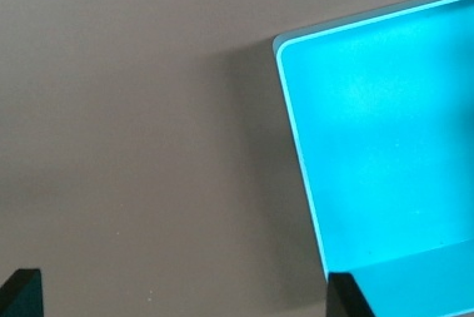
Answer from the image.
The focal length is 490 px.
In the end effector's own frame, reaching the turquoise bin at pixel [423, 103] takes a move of 24 cm to the right, 2 cm up and 38 cm forward.
